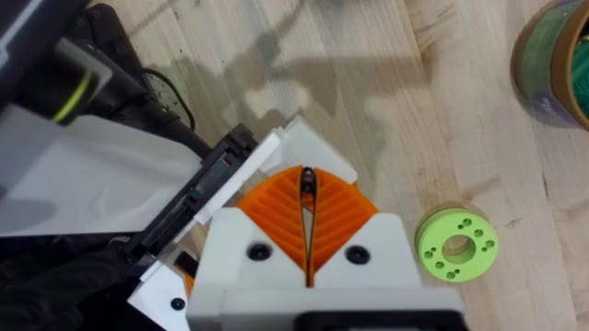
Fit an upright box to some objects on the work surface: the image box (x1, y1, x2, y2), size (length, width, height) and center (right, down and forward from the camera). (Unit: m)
1. lime green ring: [415, 208, 499, 282], [0.091, 0.086, 0.020], [0.187, 0.092, 0.395] m

